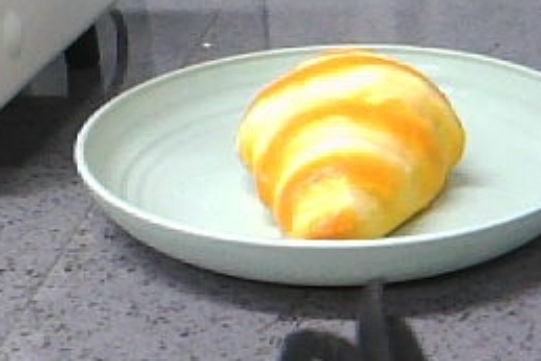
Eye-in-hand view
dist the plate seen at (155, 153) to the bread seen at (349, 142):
4.3 inches
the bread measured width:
3.0 inches
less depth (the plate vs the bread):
the bread
